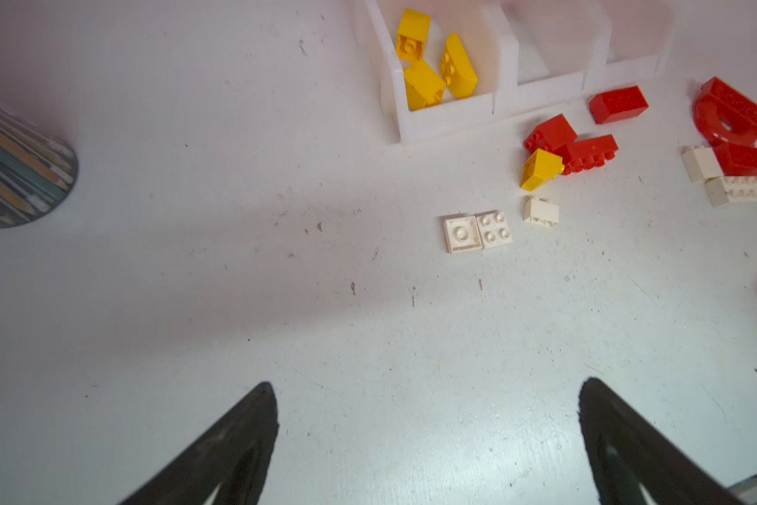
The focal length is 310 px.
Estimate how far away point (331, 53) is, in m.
0.363
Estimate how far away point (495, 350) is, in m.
0.295
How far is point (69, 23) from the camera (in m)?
0.318
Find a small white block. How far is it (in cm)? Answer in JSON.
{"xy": [541, 212], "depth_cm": 33.0}
